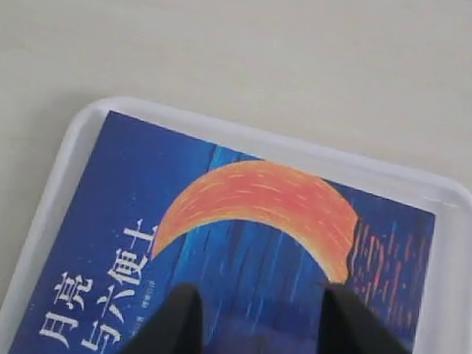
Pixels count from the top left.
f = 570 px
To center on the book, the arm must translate left.
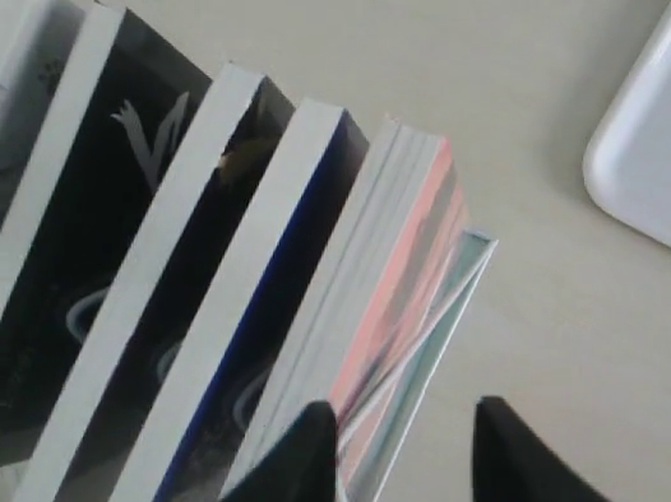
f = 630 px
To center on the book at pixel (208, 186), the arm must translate left.
